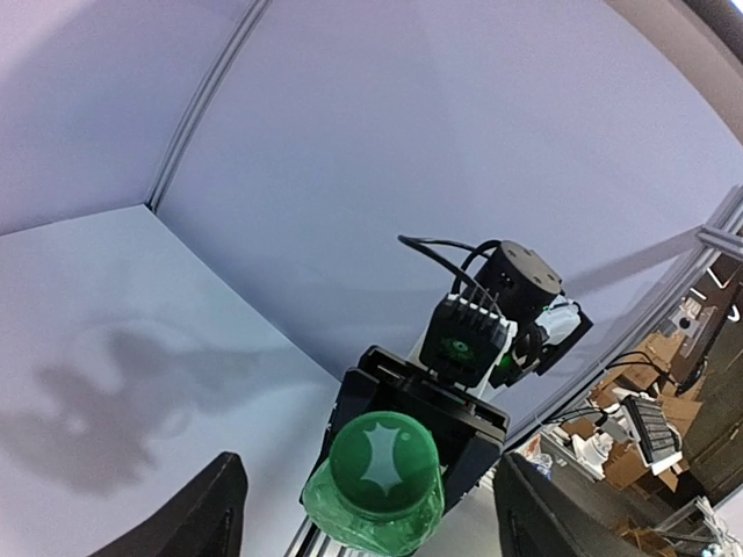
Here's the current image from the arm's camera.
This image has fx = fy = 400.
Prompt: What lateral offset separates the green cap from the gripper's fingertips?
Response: The lateral move that lines the hand up with the green cap is 3 millimeters to the right.

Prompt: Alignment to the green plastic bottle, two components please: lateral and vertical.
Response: The horizontal and vertical correction to target the green plastic bottle is 1 millimeter to the right and 4 millimeters down.

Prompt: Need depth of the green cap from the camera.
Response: The green cap sits 95 millimeters from the camera.

